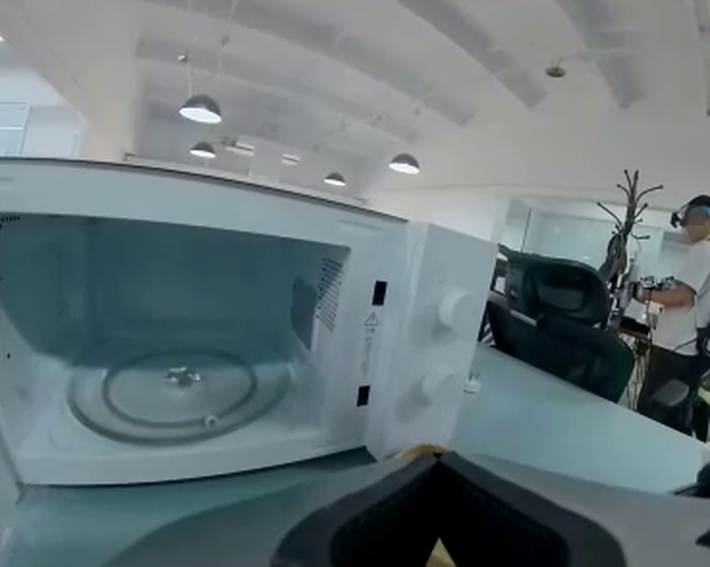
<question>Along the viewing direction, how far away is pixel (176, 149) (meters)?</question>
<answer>5.712 m</answer>
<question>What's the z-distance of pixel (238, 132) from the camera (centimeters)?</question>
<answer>587.7 cm</answer>
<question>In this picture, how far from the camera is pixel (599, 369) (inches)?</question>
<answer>19.0 in</answer>
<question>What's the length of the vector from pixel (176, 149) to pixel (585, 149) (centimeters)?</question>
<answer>741.3 cm</answer>
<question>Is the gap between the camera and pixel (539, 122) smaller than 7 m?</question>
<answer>yes</answer>
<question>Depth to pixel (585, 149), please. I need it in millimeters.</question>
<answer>3186 mm</answer>
